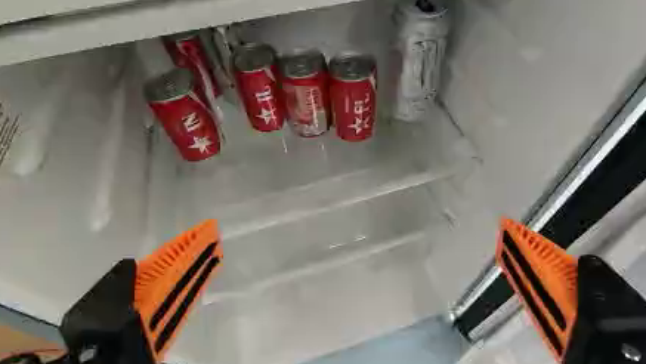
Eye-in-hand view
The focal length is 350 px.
[INFO] the tilted can seen at 182,116 breadth: 5 centimeters
[INFO] est. length of the tilted can seen at 182,116: 11 centimeters
[INFO] the pale can seen at 419,59 z distance from camera: 40 centimeters
